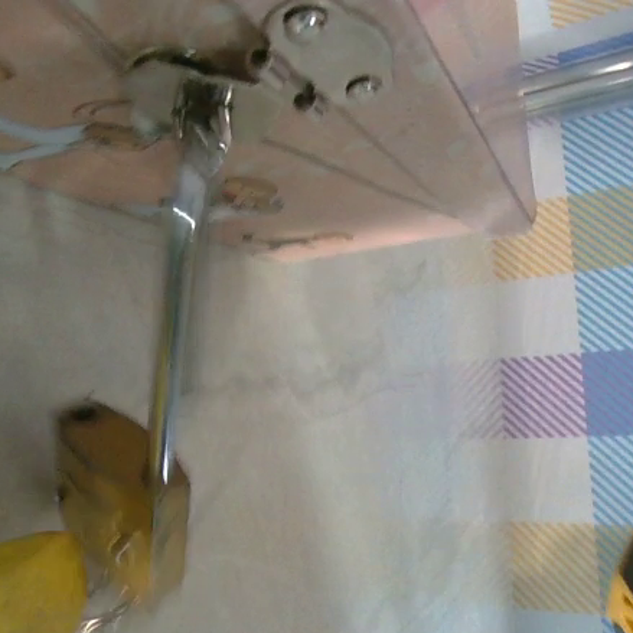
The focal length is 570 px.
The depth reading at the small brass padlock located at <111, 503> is 9cm.
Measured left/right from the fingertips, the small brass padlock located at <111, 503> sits 4cm left.
